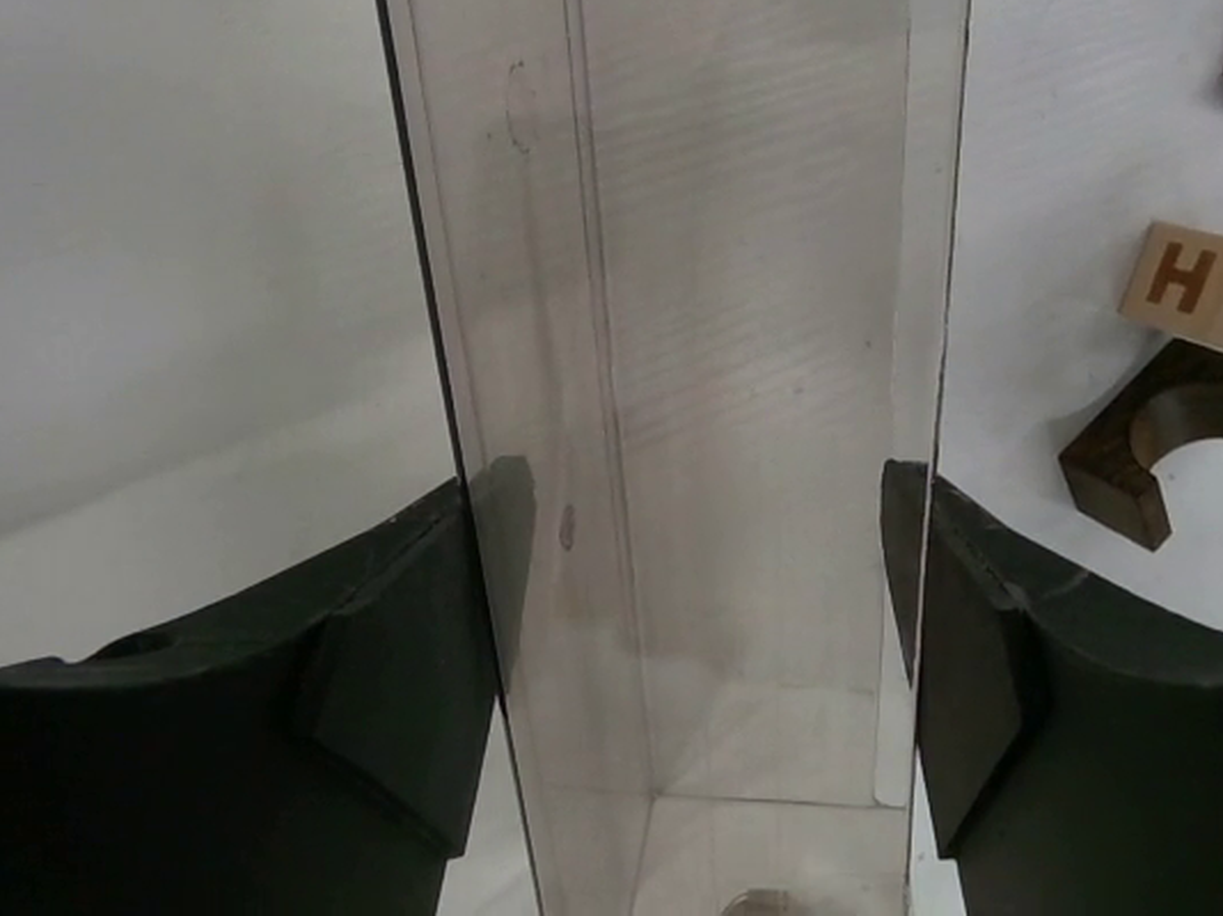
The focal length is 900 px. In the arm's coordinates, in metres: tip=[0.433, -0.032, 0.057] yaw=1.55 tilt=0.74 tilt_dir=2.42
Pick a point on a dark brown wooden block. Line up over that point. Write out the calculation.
Dark brown wooden block: pixel (1194, 390)
Where the gripper would land: (596, 393)
Offset right in the picture ≈ 0.190 m
Offset up in the picture ≈ -0.032 m
Picture right, in the arm's axes = (cos(yaw), sin(yaw)) = (cos(1.55), sin(1.55)) = (0.021, 1.000)
Picture up, in the arm's axes = (-sin(yaw), cos(yaw)) = (-1.000, 0.021)
Move = offset right × picture right + offset up × picture up = 0.190 × (0.021, 1.000) + (-0.032) × (-1.000, 0.021) = (0.036, 0.189) m
New position = tip + move = (0.433, -0.032) + (0.036, 0.189) = (0.469, 0.157) m
Length of the move = √(0.036² + 0.189²) = 0.192 m
Lined up already (within 0.02 m)? 0.192 ≥ 0.02, so no
